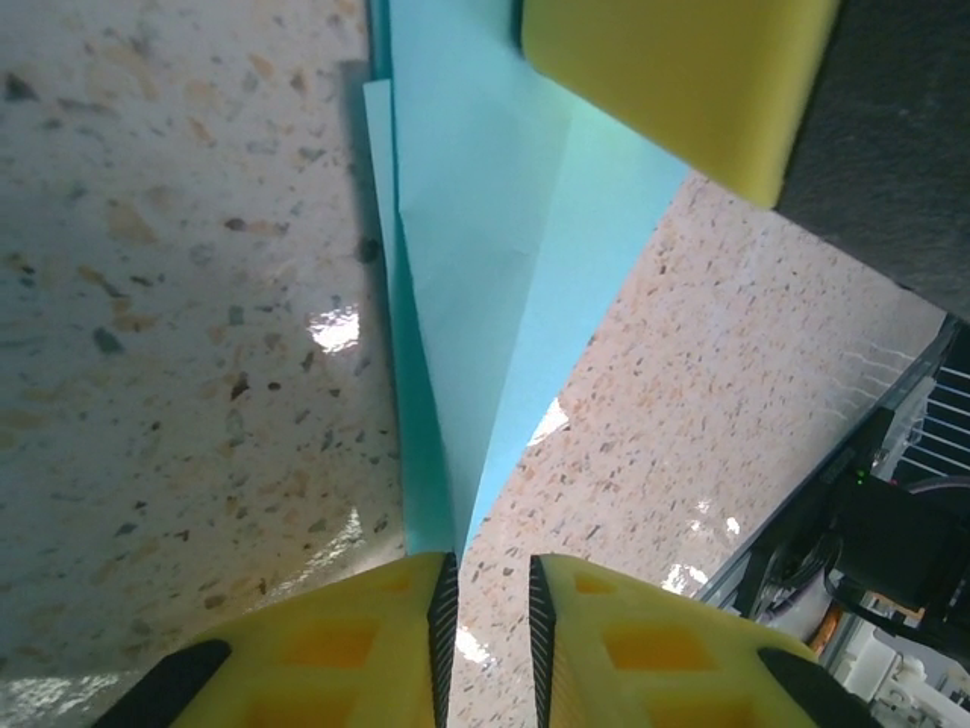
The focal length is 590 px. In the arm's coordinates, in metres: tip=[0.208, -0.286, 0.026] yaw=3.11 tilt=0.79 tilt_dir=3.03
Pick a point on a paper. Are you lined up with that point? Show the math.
Paper: at (485, 273)
Going straight down, the gripper lands at: (428, 526)
Error right in the image ≈ 0.016 m
Error up in the image ≈ 0.043 m
Image right, in the arm's axes = (cos(yaw), sin(yaw)) = (cos(3.11), sin(3.11)) = (-1.000, 0.032)
Image up, in the arm's axes = (-sin(yaw), cos(yaw)) = (-0.032, -1.000)
Move = error right * image right + error up * image up = 0.016 * (-1.000, 0.032) + 0.043 * (-0.032, -1.000) = (-0.017, -0.042) m
Goal = tip + move = (0.208, -0.286) + (-0.017, -0.042) = (0.191, -0.328) m
Distance to move = sqrt((-0.017)^2 + (-0.042)^2) = 0.045 m
Lined up (within 0.02 m)? 0.045 >= 0.02, so no
